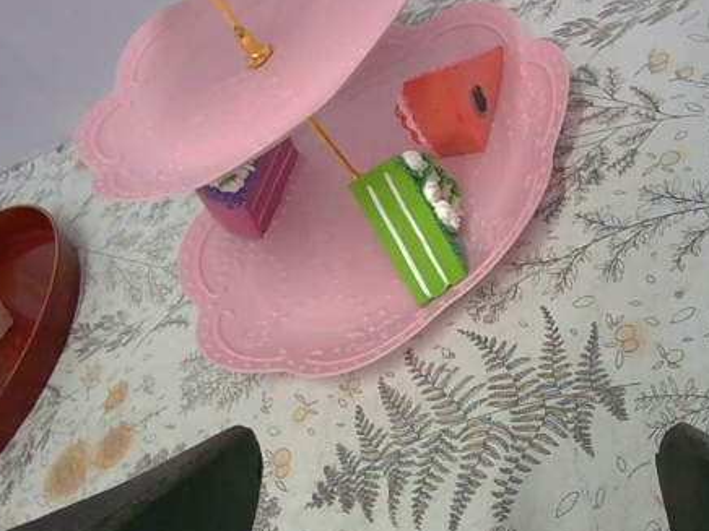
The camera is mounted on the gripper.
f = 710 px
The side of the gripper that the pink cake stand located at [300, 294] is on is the left.
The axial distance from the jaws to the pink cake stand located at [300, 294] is 20.5 centimetres.
